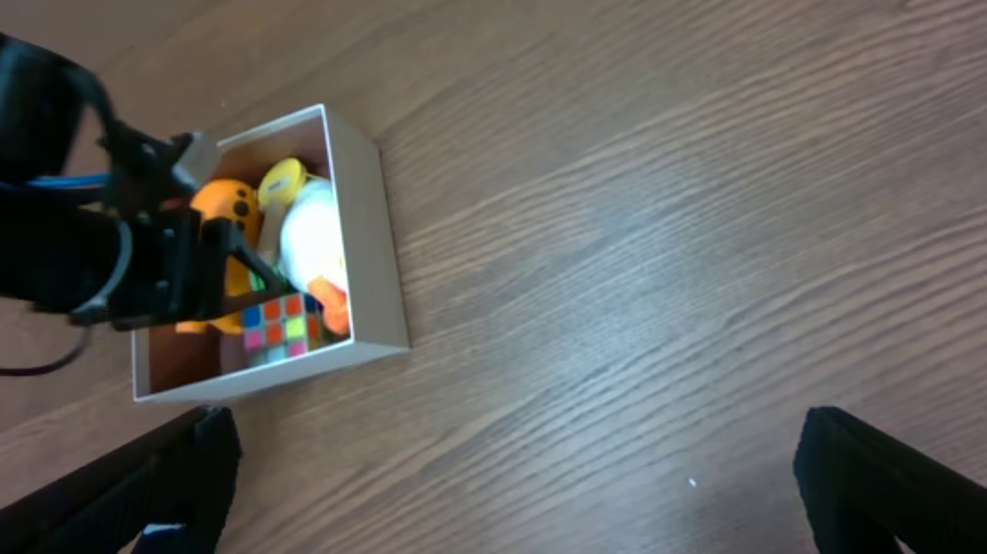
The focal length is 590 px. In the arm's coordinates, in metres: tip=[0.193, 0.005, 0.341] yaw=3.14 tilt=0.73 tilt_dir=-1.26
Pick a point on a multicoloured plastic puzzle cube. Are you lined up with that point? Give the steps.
Multicoloured plastic puzzle cube: at (284, 333)
Going straight down, the gripper lands at: (637, 393)
Gap right in the image: about -0.264 m
Gap up in the image: about 0.043 m
Image right, in the arm's axes = (cos(yaw), sin(yaw)) = (cos(3.14), sin(3.14)) = (-1.000, 0.002)
Image up, in the arm's axes = (-sin(yaw), cos(yaw)) = (-0.002, -1.000)
Move = gap right * image right + gap up * image up = -0.264 * (-1.000, 0.002) + 0.043 * (-0.002, -1.000) = (0.264, -0.044) m
Goal = tip + move = (0.193, 0.005) + (0.264, -0.044) = (0.457, -0.039) m
Length of the move = sqrt(0.264^2 + (-0.044)^2) = 0.268 m
Lined up (within 0.02 m)? 0.268 >= 0.02, so no
